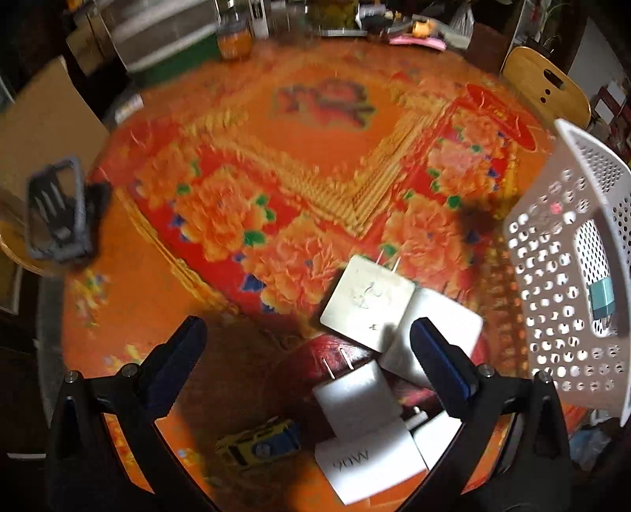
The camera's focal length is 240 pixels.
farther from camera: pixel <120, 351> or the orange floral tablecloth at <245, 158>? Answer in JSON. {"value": "orange floral tablecloth at <245, 158>"}
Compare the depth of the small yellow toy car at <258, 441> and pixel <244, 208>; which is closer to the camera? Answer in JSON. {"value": "small yellow toy car at <258, 441>"}
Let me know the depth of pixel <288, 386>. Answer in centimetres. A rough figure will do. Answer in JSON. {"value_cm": 17}
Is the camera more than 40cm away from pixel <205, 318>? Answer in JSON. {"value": false}
